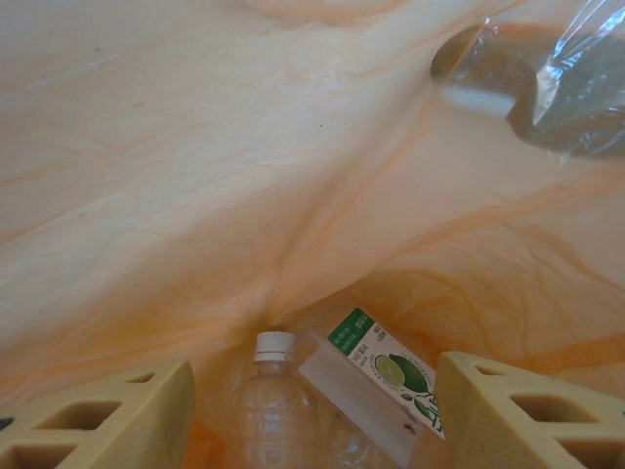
1. What's the range from the camera to pixel column 72, row 16?
Looks like 0.066 metres.
2. What's the range from the camera to pixel column 465, row 432?
Looks like 0.077 metres.
3. What's the range from the camera to pixel column 606, row 313?
Looks like 0.141 metres.
4. What's the range from the camera to pixel column 258, row 38?
Looks like 0.083 metres.
